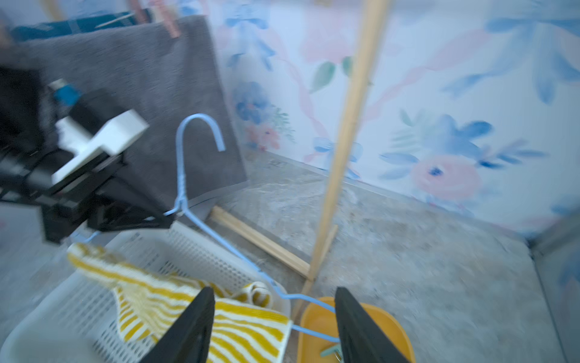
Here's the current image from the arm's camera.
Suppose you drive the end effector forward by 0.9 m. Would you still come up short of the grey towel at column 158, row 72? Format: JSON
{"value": false}

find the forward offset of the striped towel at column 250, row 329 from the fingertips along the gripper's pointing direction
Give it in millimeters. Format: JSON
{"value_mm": 73}

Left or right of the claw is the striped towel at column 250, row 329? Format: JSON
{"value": "left"}

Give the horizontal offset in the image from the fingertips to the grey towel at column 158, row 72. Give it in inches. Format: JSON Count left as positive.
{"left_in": 9.2}

